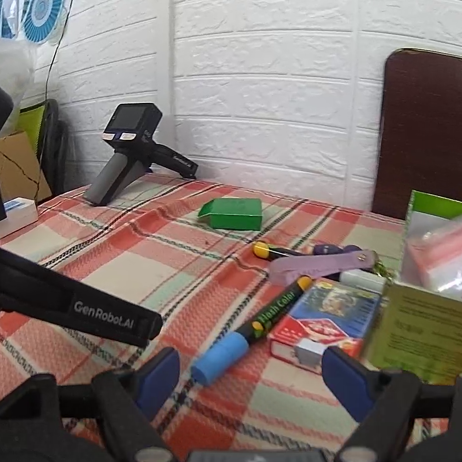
Input: If the camera pans right, will the plaid cloth near (144, 249) drift toward the middle of the frame?
Output: no
Input: For the plaid cloth near (144, 249) to come early in a sideways sweep across the picture, which side should the sweep start on, right or left?
Output: left
